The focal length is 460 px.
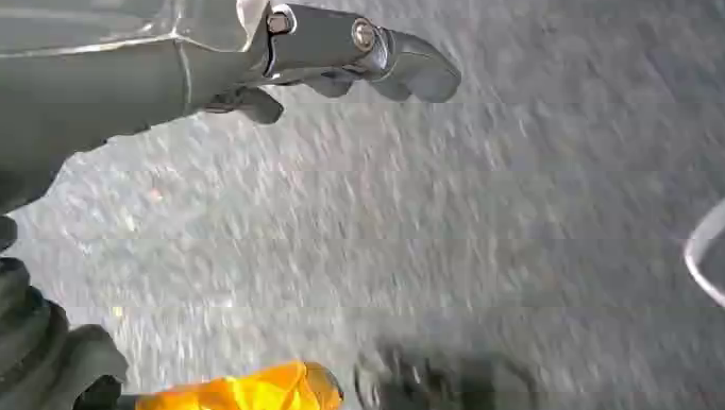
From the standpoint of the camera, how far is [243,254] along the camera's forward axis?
30.66 inches

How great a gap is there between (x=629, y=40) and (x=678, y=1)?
6.0cm

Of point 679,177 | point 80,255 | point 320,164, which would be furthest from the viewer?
point 80,255

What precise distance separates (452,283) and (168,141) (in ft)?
1.929

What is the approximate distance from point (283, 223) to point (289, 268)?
74 millimetres

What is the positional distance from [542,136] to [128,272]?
79.7 cm

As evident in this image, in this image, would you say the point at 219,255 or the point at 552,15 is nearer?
the point at 552,15

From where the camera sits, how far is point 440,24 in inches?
25.42

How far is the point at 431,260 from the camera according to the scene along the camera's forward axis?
2.155ft

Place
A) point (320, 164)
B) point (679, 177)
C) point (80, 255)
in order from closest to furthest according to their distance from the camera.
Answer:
point (679, 177) < point (320, 164) < point (80, 255)

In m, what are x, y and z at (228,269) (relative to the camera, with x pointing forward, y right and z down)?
(0.802, -0.240, 0.115)

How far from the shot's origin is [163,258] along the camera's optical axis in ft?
2.833

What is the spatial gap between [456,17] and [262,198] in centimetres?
40.7

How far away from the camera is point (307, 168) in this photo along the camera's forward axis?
2.421 feet

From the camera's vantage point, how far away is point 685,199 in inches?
20.96

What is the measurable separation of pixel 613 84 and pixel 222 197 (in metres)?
0.612

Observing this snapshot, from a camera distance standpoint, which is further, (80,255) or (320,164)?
(80,255)

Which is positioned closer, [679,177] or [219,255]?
[679,177]

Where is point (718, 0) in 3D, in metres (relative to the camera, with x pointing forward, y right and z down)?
(0.518, 0.386, -0.223)

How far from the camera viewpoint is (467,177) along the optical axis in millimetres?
637

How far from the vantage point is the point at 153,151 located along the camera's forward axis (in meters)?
0.875

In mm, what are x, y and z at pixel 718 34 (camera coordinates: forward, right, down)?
(517, 386, -186)

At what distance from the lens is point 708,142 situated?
52.0 centimetres
